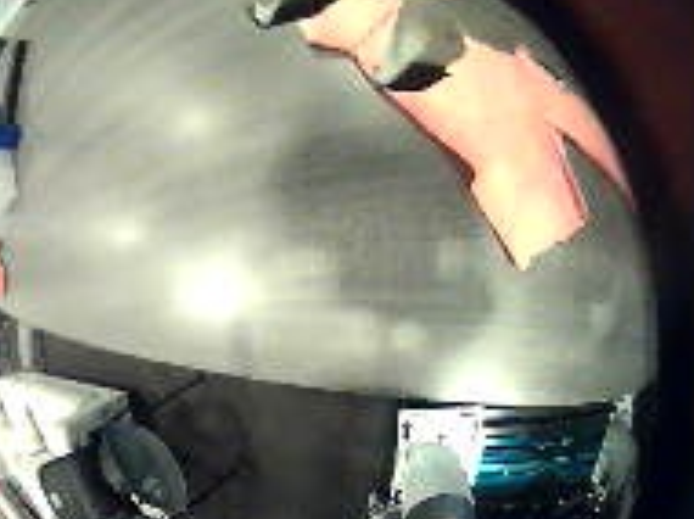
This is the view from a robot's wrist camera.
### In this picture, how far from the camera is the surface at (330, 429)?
108.5 cm

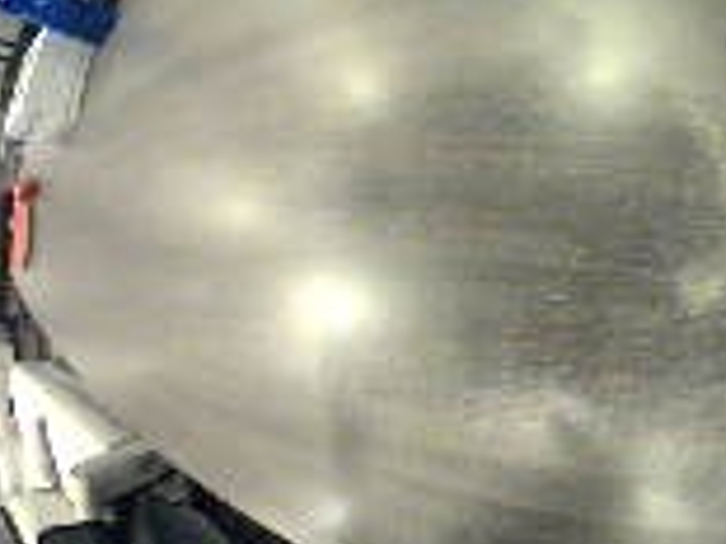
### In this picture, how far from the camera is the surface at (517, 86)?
17.5 cm

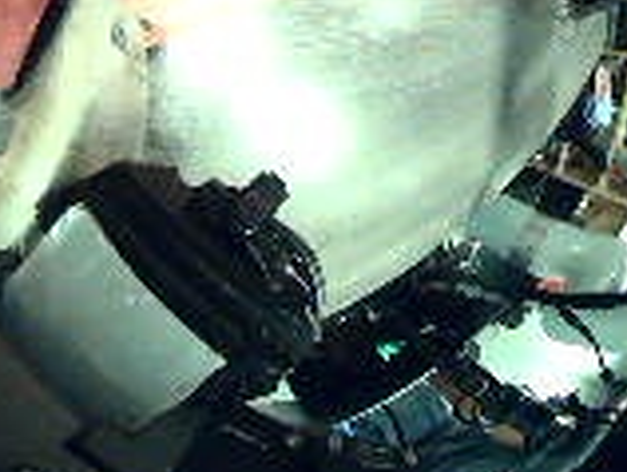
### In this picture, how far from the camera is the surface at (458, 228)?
39.0 cm

